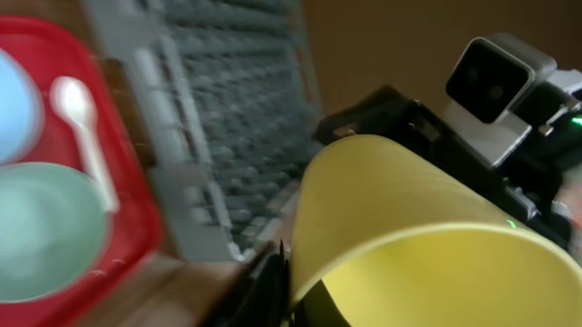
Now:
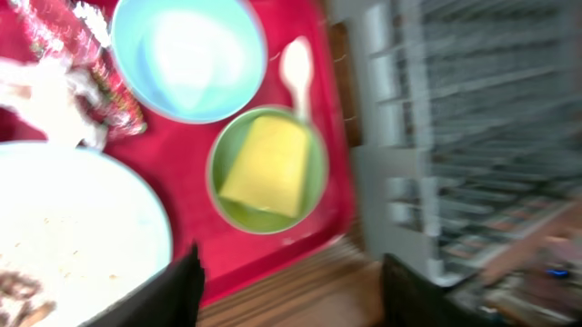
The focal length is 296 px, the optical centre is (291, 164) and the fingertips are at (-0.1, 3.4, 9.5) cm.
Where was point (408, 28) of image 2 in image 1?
[174, 67]
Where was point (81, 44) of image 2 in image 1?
out of view
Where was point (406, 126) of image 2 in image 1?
[189, 144]
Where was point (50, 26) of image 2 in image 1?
out of view
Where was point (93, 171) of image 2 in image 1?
out of view
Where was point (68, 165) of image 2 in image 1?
out of view
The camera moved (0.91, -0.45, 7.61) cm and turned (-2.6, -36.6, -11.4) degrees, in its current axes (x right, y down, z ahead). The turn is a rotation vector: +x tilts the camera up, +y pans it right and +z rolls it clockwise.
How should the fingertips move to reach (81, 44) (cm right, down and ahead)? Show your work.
Same point in image 1: out of view, so can't triangulate
Depth by eye ≈ 22.1 cm
Right of the camera ≈ -15.9 cm
Down from the camera ≈ -9.1 cm
Offset = (right, down, depth) − fingertips = (-15.9, -9.1, 22.1) − (-0.1, 3.4, 9.5) = (-15.8, -12.5, 12.6) cm
Between the fingers? no
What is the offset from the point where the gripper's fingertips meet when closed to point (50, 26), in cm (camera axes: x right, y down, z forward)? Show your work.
Same point in image 1: out of view, so can't triangulate
Depth by eye ≈ 21.2 cm
Right of the camera ≈ -17.5 cm
Down from the camera ≈ -10.0 cm
Offset = (right, down, depth) − fingertips = (-17.5, -10.0, 21.2) − (-0.1, 3.4, 9.5) = (-17.4, -13.4, 11.7) cm
Between the fingers? no
